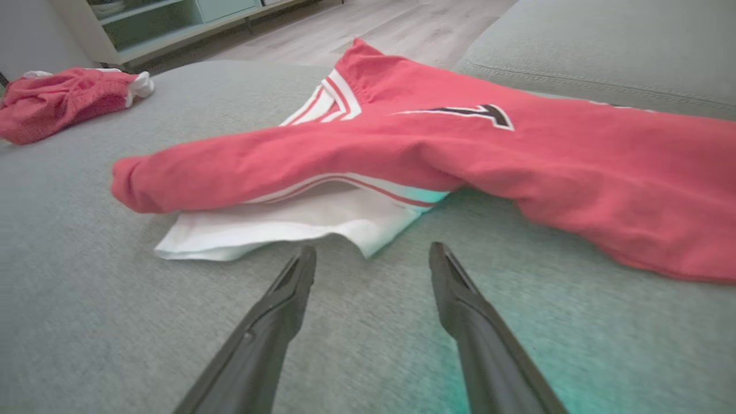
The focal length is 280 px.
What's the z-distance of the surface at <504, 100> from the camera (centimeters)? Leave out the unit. 17.5
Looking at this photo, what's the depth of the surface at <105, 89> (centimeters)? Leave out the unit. 27.7
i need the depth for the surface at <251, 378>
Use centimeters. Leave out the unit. 6.2
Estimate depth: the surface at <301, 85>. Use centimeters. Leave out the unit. 28.7
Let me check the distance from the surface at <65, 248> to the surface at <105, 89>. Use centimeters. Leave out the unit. 21.2
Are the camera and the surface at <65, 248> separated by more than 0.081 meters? yes
